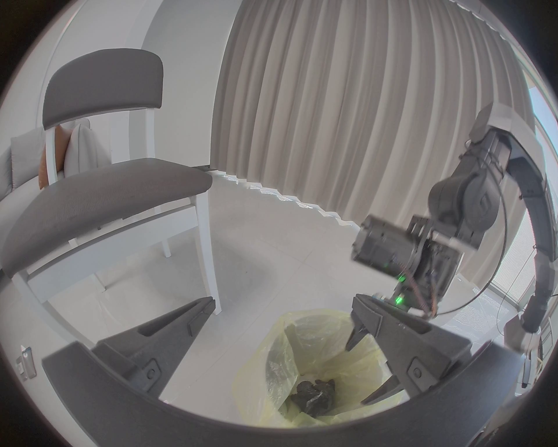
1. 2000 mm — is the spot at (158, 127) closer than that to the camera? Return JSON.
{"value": true}
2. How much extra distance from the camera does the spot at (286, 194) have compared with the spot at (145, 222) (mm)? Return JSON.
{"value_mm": 1311}
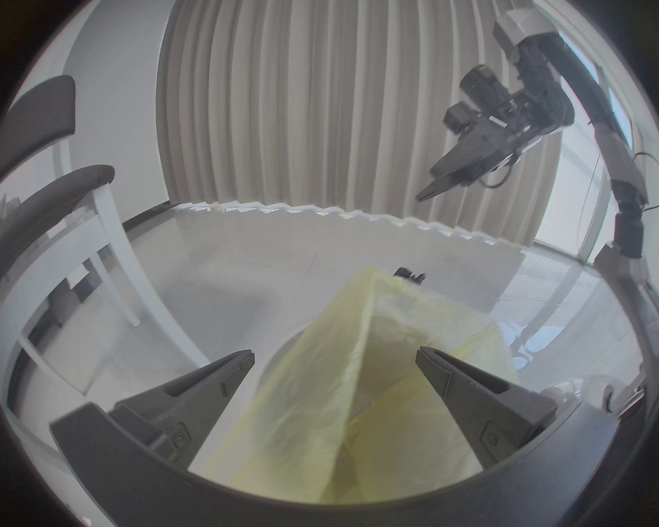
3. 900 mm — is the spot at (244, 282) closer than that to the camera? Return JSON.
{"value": true}
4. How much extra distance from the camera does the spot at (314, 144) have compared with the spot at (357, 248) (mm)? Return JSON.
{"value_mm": 207}
